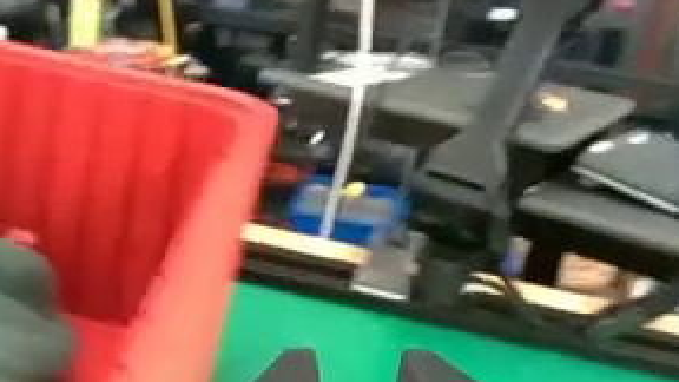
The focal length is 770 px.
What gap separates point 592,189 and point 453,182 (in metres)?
0.475

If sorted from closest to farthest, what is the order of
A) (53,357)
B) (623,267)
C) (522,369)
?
(53,357) < (522,369) < (623,267)

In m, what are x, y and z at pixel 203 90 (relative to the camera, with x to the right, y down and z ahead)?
(-0.099, -0.072, 0.552)

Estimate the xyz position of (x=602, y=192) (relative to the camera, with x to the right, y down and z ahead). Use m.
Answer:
(0.365, 0.004, 1.115)

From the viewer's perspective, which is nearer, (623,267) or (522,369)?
(522,369)

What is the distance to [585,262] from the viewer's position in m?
1.014

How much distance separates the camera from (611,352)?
736 mm

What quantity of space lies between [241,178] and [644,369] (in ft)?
1.663

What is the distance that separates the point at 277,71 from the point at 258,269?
56.4 centimetres

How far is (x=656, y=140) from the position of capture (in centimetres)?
142.6

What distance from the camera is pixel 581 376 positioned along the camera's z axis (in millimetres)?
701

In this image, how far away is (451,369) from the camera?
9.9 cm

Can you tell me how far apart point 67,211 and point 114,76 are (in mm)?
109

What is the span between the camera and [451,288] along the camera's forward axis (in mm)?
752

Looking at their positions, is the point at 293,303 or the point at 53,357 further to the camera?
the point at 293,303

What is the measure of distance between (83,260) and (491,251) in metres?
0.366

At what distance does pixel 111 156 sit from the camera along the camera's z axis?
552 millimetres

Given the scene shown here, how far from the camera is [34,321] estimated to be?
1.449ft

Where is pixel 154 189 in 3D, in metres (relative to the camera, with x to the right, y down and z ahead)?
(-0.139, -0.001, 0.560)

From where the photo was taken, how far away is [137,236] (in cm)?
57.0

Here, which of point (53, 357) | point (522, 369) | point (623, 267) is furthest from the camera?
point (623, 267)

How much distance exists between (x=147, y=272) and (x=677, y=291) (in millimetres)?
481
